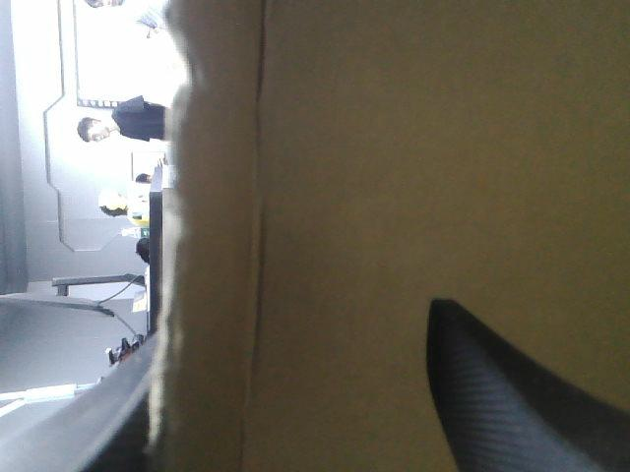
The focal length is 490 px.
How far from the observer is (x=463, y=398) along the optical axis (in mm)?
97

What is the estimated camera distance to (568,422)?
2.68 inches

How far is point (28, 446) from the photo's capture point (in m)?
0.065

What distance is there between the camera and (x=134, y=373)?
0.087 meters

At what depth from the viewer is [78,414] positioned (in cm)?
7.4

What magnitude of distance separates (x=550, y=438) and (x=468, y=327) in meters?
0.036

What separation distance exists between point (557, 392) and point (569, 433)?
0.013 meters

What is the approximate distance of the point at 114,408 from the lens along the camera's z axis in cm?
7.5

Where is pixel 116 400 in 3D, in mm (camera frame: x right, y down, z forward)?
(-31, 30, 77)

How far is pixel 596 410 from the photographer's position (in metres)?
0.072

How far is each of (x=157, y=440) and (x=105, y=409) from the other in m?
0.016

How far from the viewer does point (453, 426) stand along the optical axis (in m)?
0.103

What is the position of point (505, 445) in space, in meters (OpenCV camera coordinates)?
(0.031, 0.037, 0.078)

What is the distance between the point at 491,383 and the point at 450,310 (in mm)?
27

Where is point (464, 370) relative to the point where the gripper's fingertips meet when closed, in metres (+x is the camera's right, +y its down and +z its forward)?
(0.028, -0.001, -0.024)

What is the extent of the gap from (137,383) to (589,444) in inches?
2.68

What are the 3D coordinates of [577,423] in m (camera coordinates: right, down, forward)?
(0.037, 0.029, 0.068)

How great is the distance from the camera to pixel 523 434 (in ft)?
0.233

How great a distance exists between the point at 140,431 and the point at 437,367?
0.065m
